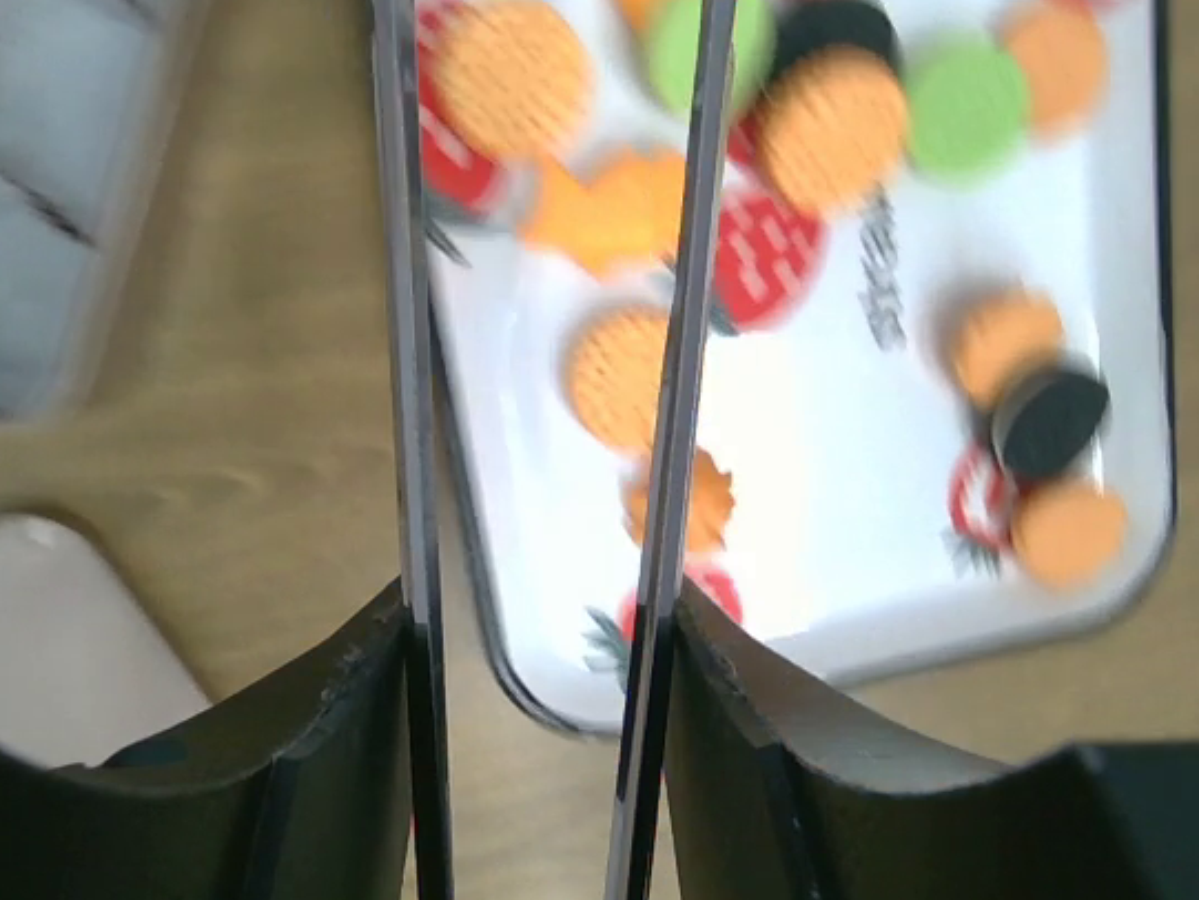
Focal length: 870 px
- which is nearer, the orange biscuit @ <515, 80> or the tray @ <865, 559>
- the orange biscuit
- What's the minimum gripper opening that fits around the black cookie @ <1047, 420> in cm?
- ~4.4 cm
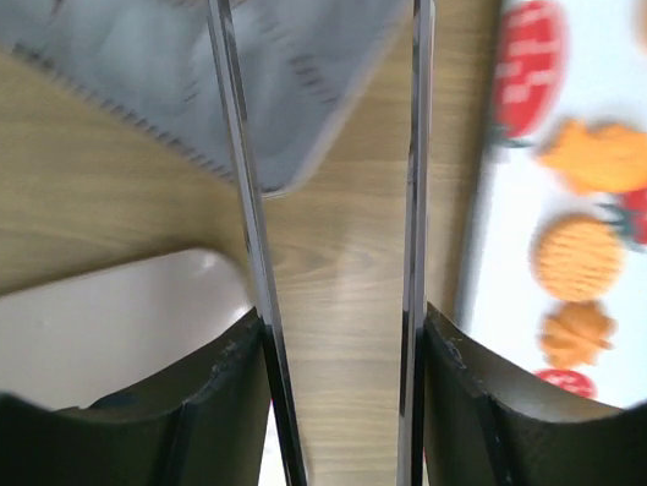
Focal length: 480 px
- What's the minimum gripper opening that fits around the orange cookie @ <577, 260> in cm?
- ~4.8 cm
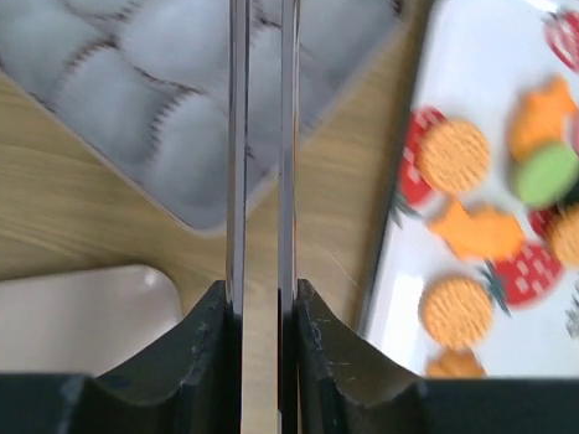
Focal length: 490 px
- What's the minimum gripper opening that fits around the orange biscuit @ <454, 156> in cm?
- ~4.8 cm
